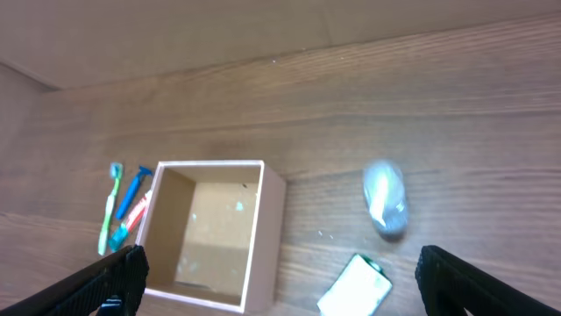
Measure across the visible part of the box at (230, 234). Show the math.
Actual size ≈ 21.0 cm
Opposite edges: (141, 224), (280, 240)
Size in the image = √((280 - 141)² + (240 - 224)²) = 140 px
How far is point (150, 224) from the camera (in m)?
0.436
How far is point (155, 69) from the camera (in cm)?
69.7
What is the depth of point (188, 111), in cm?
63.6
